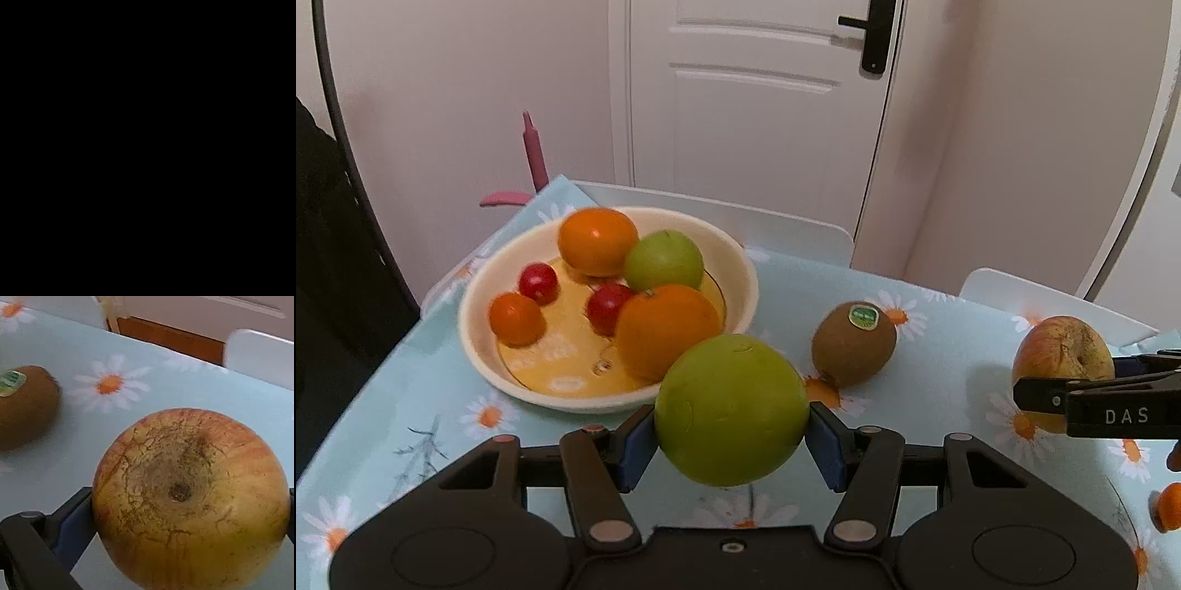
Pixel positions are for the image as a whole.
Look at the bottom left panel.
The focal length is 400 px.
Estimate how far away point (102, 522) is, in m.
0.111
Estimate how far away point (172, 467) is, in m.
0.111
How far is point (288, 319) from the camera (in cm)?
124.6
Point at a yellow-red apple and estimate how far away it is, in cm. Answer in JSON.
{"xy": [191, 507], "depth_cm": 10.5}
